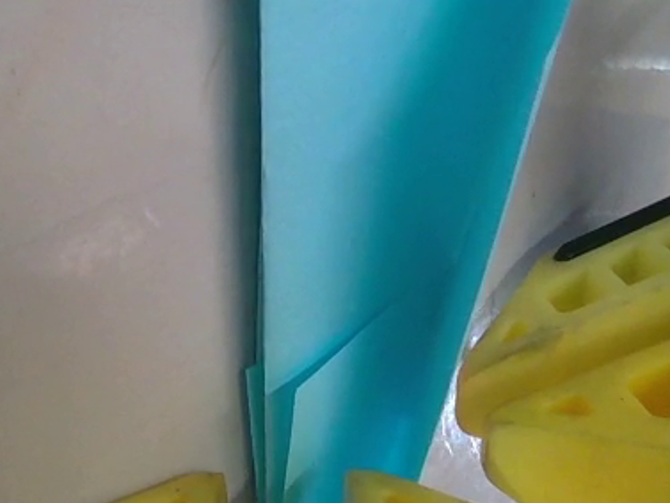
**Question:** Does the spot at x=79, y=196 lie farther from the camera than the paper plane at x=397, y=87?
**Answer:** Nope.

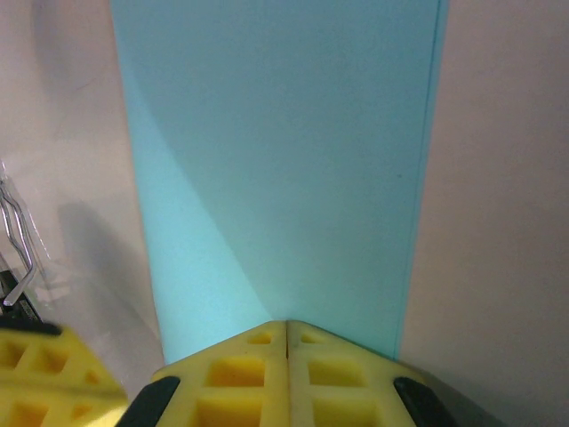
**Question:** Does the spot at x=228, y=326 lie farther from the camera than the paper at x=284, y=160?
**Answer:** Yep.

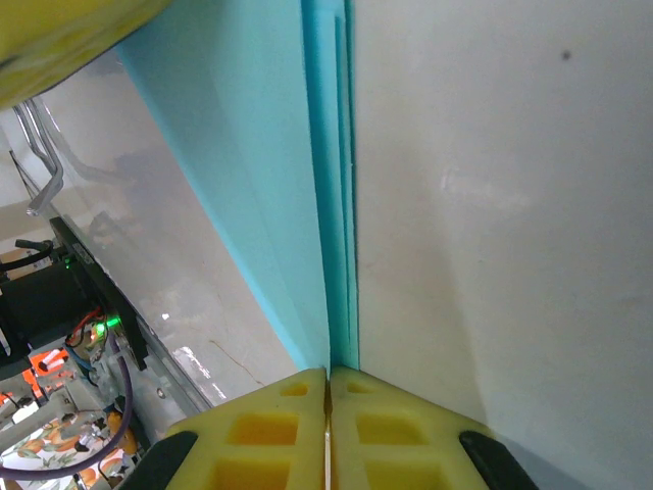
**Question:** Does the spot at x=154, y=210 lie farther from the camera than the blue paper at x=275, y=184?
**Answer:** Yep.

